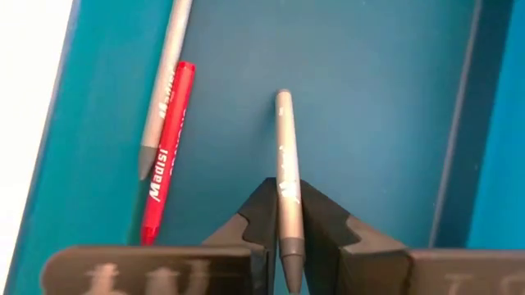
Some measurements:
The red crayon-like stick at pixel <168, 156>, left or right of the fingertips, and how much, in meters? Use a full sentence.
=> The lateral move that lines the hand up with the red crayon-like stick at pixel <168, 156> is 0.054 meters left.
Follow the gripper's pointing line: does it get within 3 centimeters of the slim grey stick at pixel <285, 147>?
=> yep
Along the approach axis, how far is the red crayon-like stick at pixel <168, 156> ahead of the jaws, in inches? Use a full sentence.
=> The remaining forward travel before the fingers are even with the red crayon-like stick at pixel <168, 156> is 0.7 inches.
